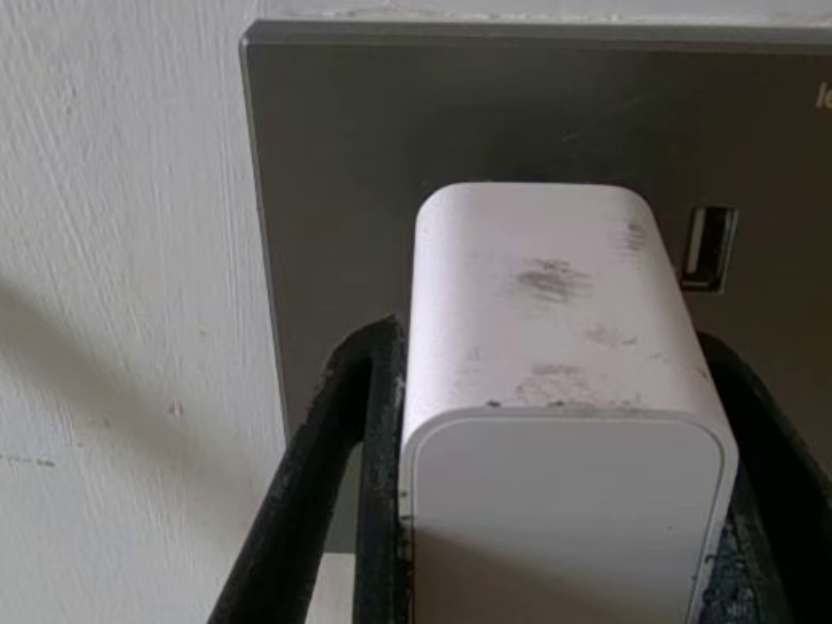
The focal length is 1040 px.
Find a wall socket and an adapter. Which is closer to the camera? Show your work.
Wall socket: pixel (799, 177), depth ~ 13.4 cm
Adapter: pixel (558, 448), depth ~ 9.4 cm
Compare the depths: 9.4 < 13.4
Closer: adapter
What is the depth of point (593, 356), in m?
0.099
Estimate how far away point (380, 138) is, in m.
0.135
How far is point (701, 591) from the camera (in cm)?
10.3
